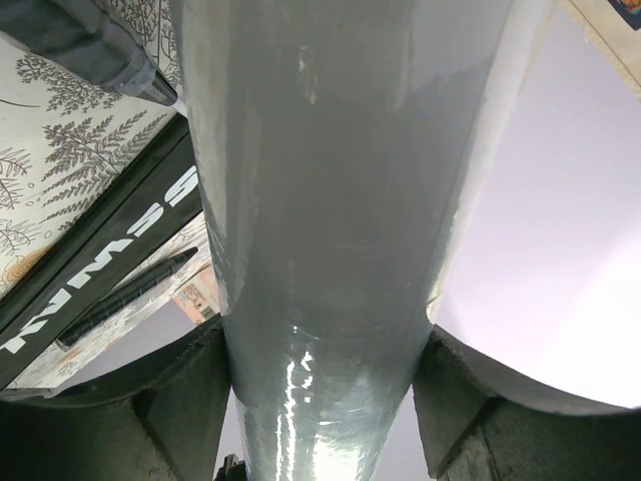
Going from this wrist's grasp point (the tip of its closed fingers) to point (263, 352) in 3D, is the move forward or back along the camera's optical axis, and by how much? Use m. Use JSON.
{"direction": "back", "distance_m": 0.048}

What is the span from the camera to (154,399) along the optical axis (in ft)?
0.251

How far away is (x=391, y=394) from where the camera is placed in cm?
11.7

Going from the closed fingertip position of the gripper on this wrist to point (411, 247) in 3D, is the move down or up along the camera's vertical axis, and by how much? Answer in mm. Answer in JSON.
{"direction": "up", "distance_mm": 19}

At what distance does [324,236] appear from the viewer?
0.250ft

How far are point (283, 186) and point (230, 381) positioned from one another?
92 millimetres

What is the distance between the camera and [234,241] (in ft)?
0.278

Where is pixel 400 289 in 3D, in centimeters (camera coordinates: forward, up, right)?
(8.8, -1.0, 1.8)

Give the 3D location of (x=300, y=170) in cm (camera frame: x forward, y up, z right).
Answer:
(6.8, 1.3, -0.4)

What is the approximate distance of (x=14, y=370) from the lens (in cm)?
41.0

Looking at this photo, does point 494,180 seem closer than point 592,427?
No

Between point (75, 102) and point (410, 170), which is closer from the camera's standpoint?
point (410, 170)

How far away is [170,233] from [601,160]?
1.926 feet

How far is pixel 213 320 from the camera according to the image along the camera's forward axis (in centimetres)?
11.6

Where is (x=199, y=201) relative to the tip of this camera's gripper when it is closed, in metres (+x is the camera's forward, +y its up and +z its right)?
(0.280, 0.066, -0.133)

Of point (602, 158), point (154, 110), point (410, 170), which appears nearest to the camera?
point (410, 170)

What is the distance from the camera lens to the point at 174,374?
0.087m

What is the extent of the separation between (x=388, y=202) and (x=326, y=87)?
24 millimetres

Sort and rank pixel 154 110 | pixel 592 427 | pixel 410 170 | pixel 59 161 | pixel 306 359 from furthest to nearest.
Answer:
pixel 154 110
pixel 59 161
pixel 306 359
pixel 410 170
pixel 592 427

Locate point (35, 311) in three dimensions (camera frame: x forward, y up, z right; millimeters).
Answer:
(310, -54, -230)

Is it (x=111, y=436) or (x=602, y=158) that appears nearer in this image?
(x=111, y=436)

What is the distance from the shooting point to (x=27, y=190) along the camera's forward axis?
192 millimetres

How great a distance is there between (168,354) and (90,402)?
0.027m

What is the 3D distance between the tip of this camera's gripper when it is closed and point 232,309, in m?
0.053

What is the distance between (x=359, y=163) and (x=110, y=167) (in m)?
0.214

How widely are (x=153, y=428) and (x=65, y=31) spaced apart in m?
0.100

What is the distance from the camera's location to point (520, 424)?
0.058m
